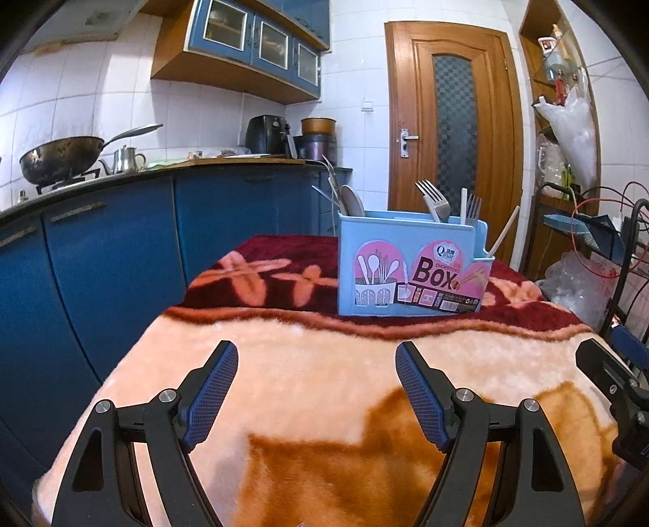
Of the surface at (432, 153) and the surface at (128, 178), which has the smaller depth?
The surface at (128, 178).

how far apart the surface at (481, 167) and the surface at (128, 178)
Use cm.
Around 162.2 cm.

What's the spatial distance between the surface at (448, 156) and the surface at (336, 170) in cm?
Around 67.9 cm.

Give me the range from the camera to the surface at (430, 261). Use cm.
Around 23.9 cm.

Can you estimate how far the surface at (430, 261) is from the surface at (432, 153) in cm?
Around 132.1 cm.

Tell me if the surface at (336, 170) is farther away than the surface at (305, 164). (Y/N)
Y.

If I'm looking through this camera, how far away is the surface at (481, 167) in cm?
Around 114.0 cm.

